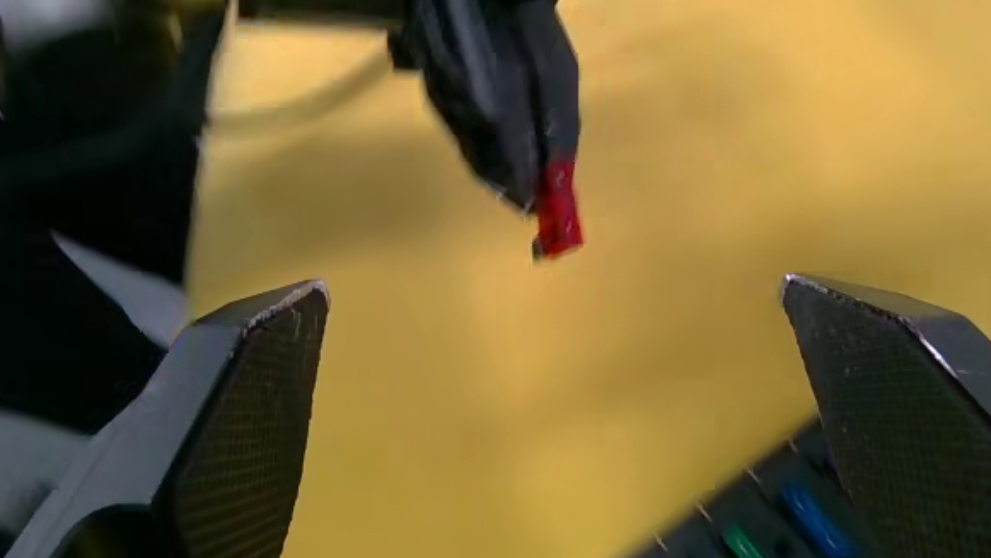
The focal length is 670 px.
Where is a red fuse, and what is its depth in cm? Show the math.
Pixel: (560, 215)
Edge pixels: (558, 159), (558, 256)
Apparent size = 256 - 159 = 97 px
True size ~ 2.1 cm
Depth = focal length * true size / apparent size = 670 * 2.1 / 97 = 14.5 cm
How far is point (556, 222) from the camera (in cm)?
14.1
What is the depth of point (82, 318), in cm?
75.9
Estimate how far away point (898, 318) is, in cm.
7.6
